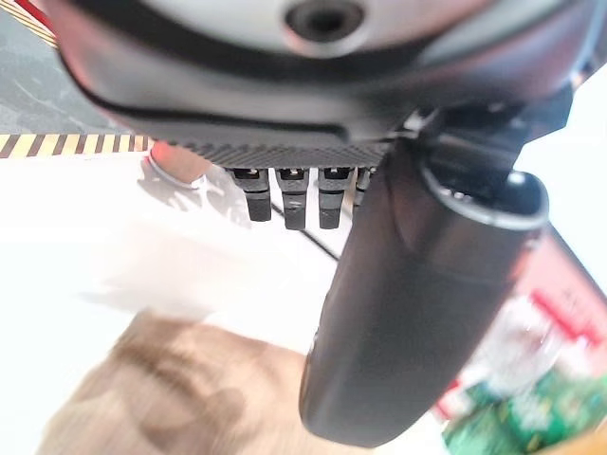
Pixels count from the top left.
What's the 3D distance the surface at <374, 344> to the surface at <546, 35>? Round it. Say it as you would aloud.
three inches
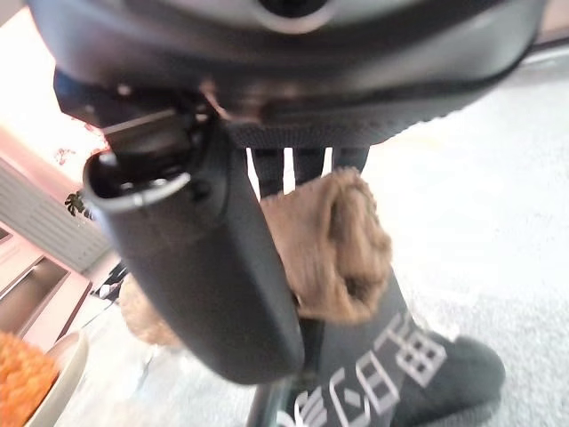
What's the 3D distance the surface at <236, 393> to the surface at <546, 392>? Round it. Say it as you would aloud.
twenty inches
